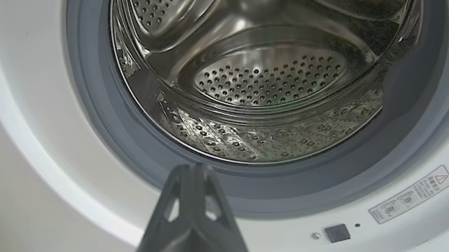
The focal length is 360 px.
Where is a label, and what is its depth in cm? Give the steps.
Location: (434, 183)
Edge pixels: (375, 219), (448, 173)
Size in the image = √((448 − 375)² + (219 − 173)²) = 86 px
True size ≈ 8.2 cm
Depth = focal length × true size ÷ size in the image = 360 × 8.2 ÷ 86 = 34.3 cm
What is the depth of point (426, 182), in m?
0.34
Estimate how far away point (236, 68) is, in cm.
70.8
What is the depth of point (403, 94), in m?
0.34
